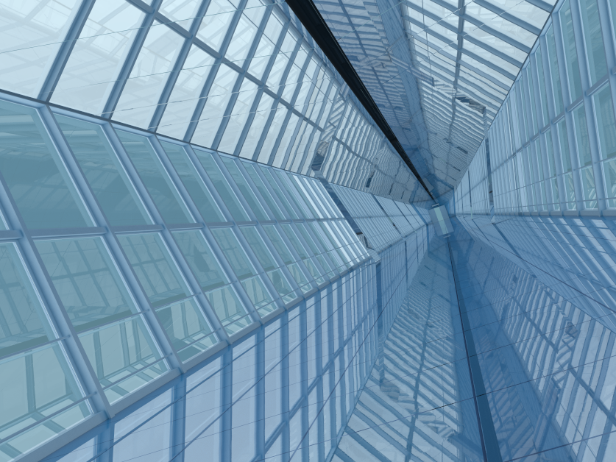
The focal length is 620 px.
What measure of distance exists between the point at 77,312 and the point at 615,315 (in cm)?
3698

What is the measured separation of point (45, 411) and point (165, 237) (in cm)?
3255

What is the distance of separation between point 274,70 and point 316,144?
9539 mm

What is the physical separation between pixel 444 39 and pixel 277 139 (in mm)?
6713

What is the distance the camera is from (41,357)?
3994 cm

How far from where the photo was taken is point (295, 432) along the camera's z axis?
423 cm

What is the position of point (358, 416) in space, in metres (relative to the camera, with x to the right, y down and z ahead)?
(0.30, 1.03, 4.10)

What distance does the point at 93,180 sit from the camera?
38117mm

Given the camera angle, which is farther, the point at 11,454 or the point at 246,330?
the point at 11,454

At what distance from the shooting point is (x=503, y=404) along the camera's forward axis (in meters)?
3.37

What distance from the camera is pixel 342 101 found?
12.6 metres

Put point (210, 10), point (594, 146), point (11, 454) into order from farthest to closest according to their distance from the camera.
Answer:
1. point (11, 454)
2. point (594, 146)
3. point (210, 10)

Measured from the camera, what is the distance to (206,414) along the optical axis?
5833 mm

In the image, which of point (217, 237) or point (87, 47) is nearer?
point (87, 47)

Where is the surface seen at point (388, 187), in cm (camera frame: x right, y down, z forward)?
(641, -336, 5042)

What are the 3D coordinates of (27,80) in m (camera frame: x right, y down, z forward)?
(-3.92, -2.03, 8.49)

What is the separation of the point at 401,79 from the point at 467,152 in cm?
3199

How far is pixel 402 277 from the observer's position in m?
13.4

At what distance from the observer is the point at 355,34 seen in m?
8.47

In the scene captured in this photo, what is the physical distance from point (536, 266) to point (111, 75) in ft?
20.3

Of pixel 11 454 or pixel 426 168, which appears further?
pixel 11 454

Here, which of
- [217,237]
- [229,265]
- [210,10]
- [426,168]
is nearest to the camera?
[210,10]

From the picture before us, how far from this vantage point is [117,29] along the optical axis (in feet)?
22.1
